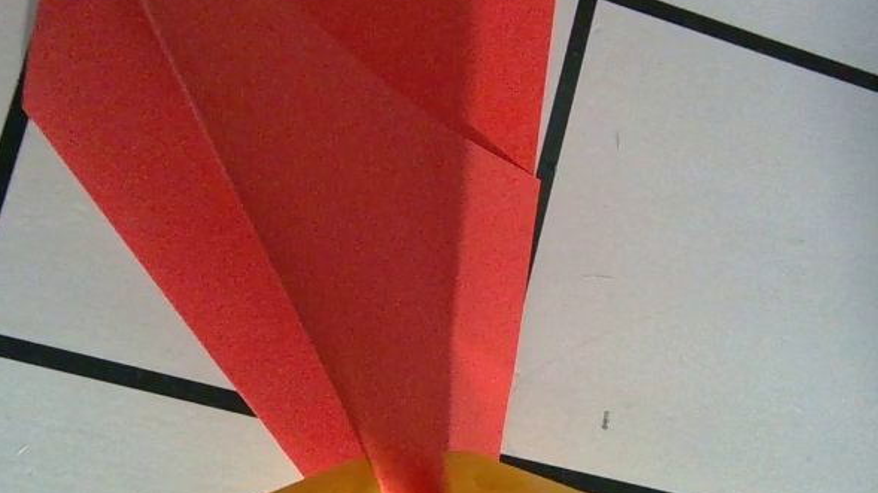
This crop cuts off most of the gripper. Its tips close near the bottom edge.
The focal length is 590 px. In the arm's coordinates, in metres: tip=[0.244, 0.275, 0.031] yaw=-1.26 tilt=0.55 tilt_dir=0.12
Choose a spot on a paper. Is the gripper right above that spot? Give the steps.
Paper: pixel (289, 100)
Spot straight below the gripper: (401, 459)
Offset right in the picture ≈ -0.021 m
Offset up in the picture ≈ 0.069 m
Picture right, in the arm's axes = (cos(yaw), sin(yaw)) = (cos(-1.26), sin(-1.26)) = (0.306, -0.952)
Picture up, in the arm's axes = (-sin(yaw), cos(yaw)) = (0.952, 0.306)
Move = offset right × picture right + offset up × picture up = -0.021 × (0.306, -0.952) + 0.069 × (0.952, 0.306) = (0.059, 0.041) m
New position = tip + move = (0.244, 0.275) + (0.059, 0.041) = (0.303, 0.316) m
Distance to move = √(0.059² + 0.041²) = 0.072 m
Lined up (within 0.02 m)? 0.072 ≥ 0.02, so no
